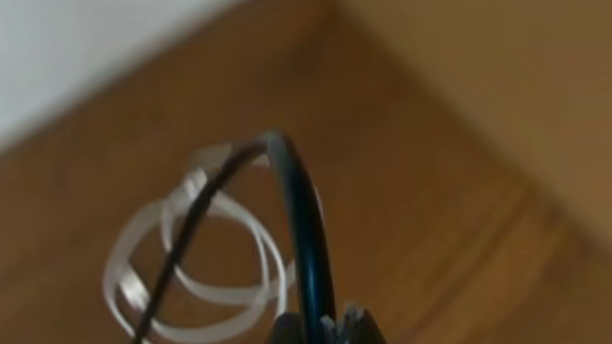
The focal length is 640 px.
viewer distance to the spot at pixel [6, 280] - 0.46 m
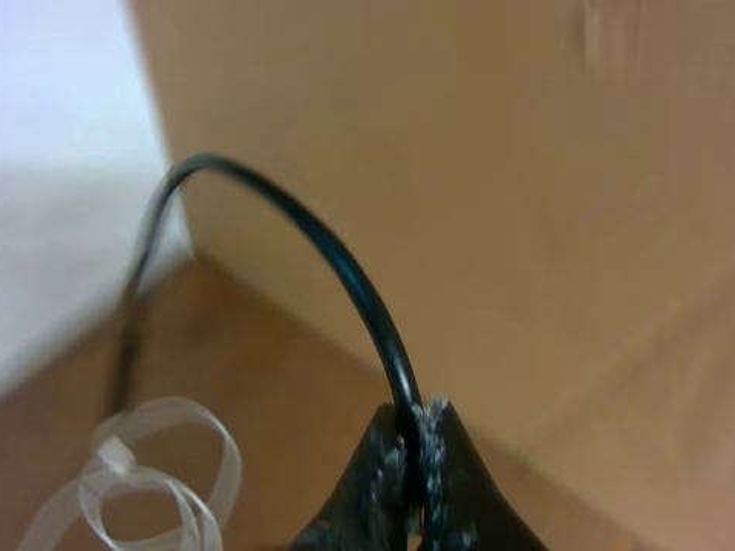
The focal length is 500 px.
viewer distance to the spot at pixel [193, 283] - 0.51 m
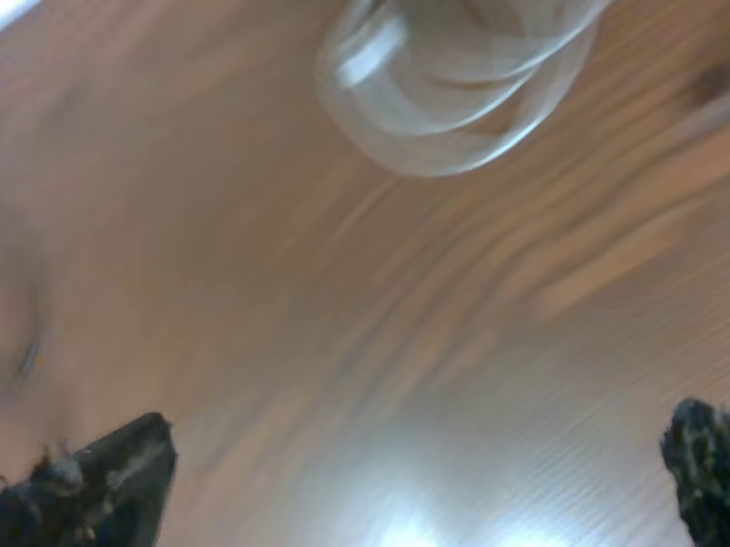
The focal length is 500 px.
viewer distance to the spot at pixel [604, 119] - 0.28 m
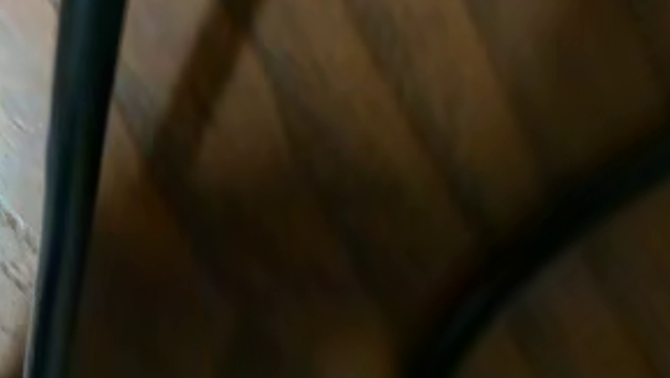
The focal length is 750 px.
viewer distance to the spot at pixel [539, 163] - 0.09 m
